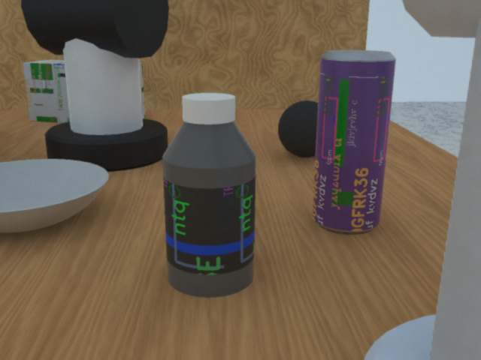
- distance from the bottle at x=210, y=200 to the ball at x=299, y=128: 11.9 in
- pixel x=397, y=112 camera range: 177.9 in
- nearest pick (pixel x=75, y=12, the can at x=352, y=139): the can at x=352, y=139
